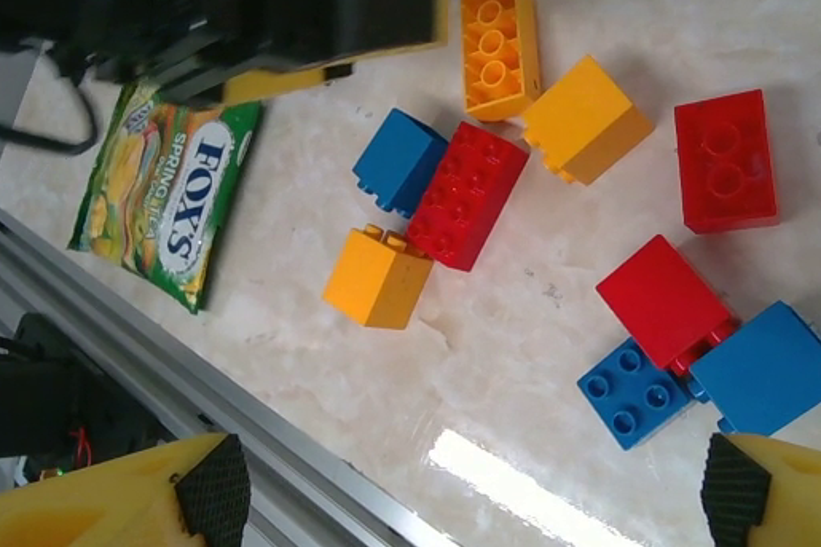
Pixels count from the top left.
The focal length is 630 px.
- Does hugging the left side of the frame give more or less clearance from the red brick at pixel (663, 300) than hugging the right side?
= more
- To back away from the red brick at pixel (663, 300), should the gripper move toward the right or left side of the image?
= left
